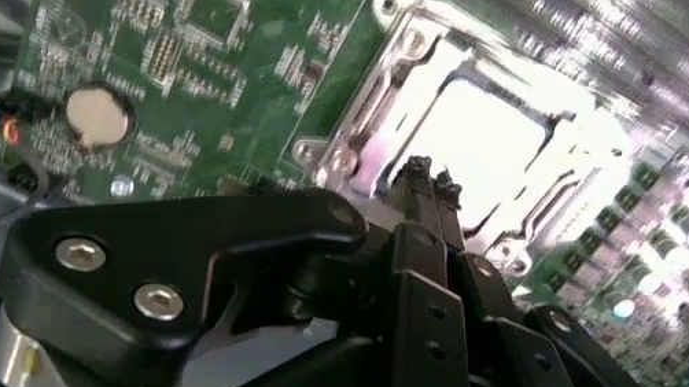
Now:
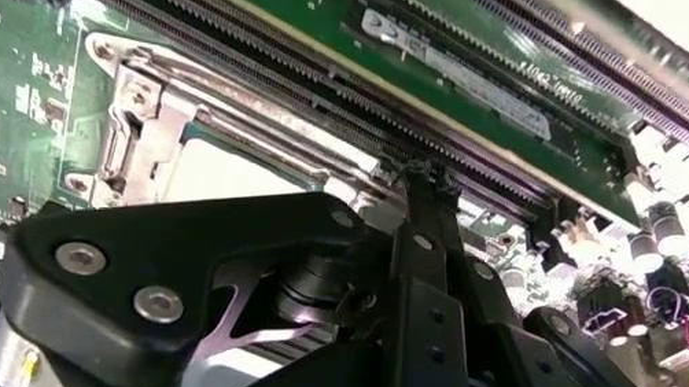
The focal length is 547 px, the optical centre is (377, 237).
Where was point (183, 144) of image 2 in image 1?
[440, 92]
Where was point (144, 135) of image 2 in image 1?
[408, 81]
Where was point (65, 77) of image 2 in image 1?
[337, 36]
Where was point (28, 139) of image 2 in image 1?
[270, 105]
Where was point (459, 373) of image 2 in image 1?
on the gripper
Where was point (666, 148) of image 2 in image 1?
out of view
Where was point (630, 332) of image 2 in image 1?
out of view
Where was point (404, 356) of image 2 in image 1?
on the gripper
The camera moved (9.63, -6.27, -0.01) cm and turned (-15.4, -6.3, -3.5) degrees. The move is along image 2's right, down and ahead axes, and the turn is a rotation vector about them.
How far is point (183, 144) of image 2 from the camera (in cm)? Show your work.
Same point in image 1: (440, 92)
Lens distortion: small
Corrected for the turn = (440, 92) rotated by (15.4, 6.3, 3.5) degrees = (529, -80)
Disparity in x = 529 − 183 = 346 px
Pixels from centre = 529 − 377 = 152 px
Depth = (focal length × move right − pixels from centre × move ahead) / disparity = (547 × 9.63 − 152 × (-0.01)) / 346 = (5267.61 − (-1.52)) / 346 = 5269.13 / 346 = 15.2 cm
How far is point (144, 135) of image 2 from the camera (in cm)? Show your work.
Same point in image 1: (408, 81)
Lens distortion: small
Corrected for the turn = (408, 81) rotated by (15.4, 6.3, 3.5) degrees = (493, -95)
Disparity in x = 493 − 144 = 349 px
Pixels from centre = 493 − 377 = 116 px
Depth = (focal length × move right − pixels from centre × move ahead) / disparity = (547 × 9.63 − 116 × (-0.01)) / 349 = (5267.61 − (-1.16)) / 349 = 5268.77 / 349 = 15.1 cm
